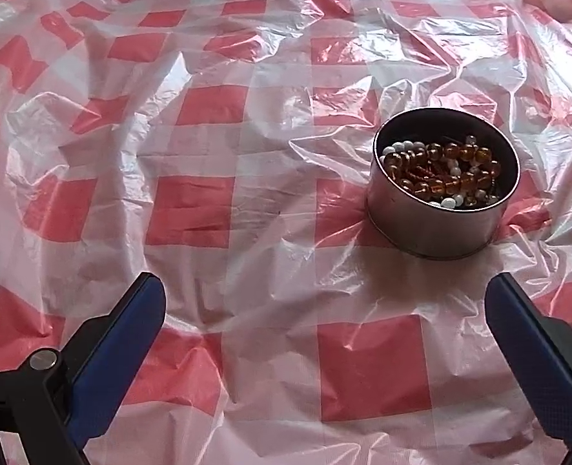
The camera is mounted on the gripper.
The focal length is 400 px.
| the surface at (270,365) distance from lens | 207mm. |
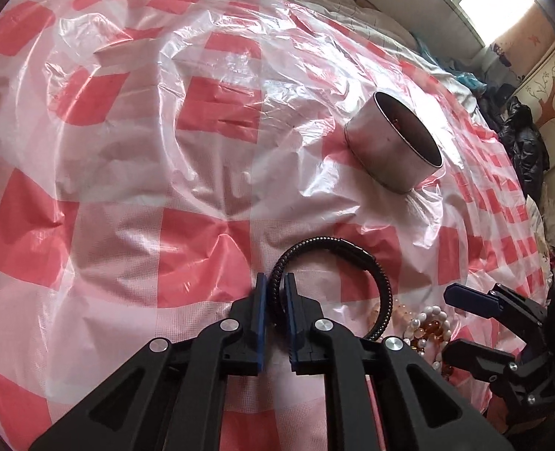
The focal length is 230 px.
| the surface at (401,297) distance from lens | 148mm. |
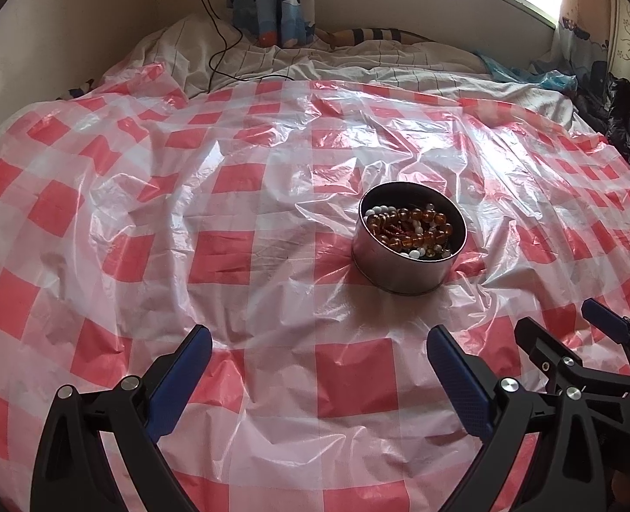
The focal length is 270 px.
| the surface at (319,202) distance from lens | 271mm. |
